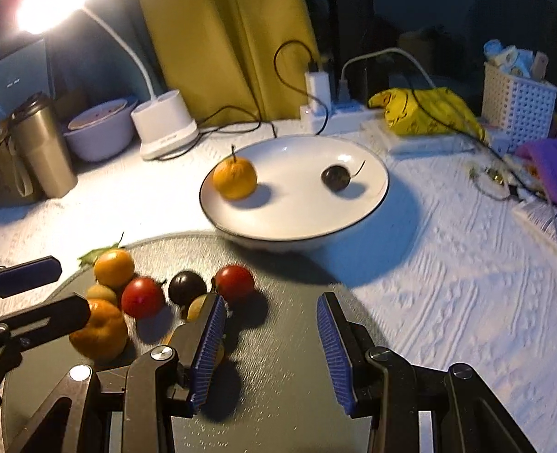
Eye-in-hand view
Along the camera's viewing axis, the point at 75,373 is 5.8cm out.
Of the point at 351,292 and the point at 169,225, the one sitting further away is the point at 169,225.
The distance from the camera to the point at 451,359 comes out to 14.0cm.
